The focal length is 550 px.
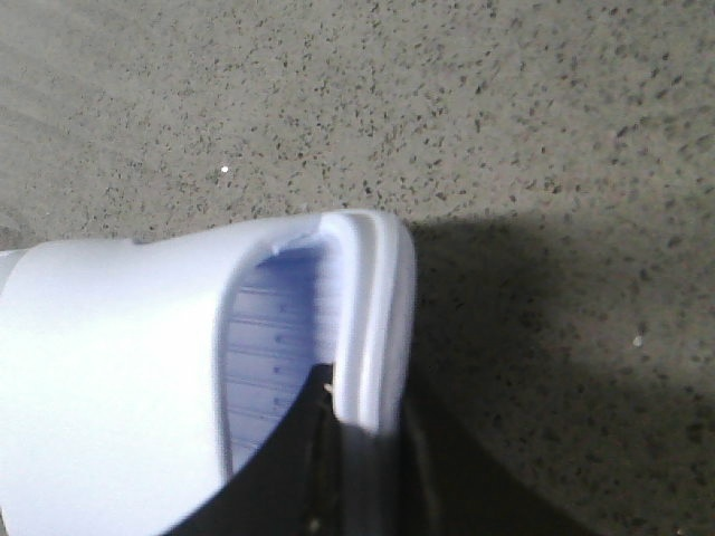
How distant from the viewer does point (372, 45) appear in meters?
0.227

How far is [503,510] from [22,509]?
0.433 feet

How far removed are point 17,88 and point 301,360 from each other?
1.611 feet

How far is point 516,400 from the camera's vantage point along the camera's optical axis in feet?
0.496

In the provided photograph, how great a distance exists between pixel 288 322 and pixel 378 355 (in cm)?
4.5

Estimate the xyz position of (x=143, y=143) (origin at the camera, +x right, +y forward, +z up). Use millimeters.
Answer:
(-123, 323, 65)

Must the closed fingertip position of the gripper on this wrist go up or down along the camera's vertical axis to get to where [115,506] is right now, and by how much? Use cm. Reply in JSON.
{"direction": "down", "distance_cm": 2.6}

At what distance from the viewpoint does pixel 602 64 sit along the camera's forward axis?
0.163 m

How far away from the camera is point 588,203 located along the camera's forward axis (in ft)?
0.506

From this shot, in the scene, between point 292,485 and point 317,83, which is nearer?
point 292,485

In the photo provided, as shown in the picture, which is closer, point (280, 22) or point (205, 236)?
point (205, 236)

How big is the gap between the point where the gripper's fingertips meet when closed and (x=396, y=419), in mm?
23

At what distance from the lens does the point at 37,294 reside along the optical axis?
137mm

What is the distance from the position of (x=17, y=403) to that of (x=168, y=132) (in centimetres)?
20.5

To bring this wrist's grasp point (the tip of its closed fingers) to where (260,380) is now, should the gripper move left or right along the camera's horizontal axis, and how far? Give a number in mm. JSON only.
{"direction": "left", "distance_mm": 27}

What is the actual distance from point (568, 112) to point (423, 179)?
0.164 feet

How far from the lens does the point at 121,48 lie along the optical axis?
38.0cm

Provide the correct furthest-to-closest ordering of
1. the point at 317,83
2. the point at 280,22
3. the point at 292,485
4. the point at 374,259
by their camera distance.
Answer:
the point at 280,22
the point at 317,83
the point at 374,259
the point at 292,485

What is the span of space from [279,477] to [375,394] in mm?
25

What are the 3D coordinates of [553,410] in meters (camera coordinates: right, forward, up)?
(0.052, 0.145, -0.041)

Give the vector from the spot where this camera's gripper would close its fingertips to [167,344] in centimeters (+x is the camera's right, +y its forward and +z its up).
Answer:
(-4.3, 0.1, 1.3)

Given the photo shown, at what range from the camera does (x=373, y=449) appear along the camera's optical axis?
9.2 cm

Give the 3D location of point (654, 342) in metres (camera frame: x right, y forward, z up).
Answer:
(0.073, 0.135, -0.021)

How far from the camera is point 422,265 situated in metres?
0.182

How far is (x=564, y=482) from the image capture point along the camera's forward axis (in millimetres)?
138

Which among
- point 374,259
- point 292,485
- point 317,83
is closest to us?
point 292,485

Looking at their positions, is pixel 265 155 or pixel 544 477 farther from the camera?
pixel 265 155
